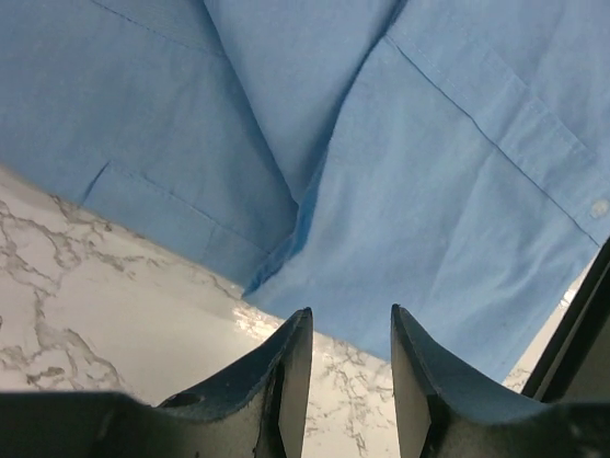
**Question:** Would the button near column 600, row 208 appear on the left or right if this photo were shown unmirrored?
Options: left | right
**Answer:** right

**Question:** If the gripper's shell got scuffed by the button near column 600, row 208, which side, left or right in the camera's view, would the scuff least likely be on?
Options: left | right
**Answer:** left

